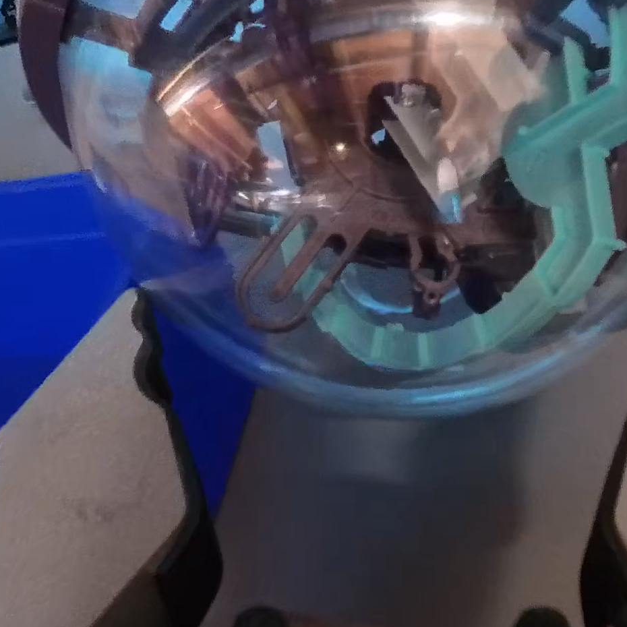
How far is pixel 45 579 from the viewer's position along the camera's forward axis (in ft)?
0.230

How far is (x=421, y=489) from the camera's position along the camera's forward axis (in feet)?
0.661

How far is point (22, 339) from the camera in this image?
1.057ft

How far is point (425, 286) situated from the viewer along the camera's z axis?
0.097 m

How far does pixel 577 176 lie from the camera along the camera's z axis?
84 millimetres

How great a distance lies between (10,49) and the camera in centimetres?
69.1
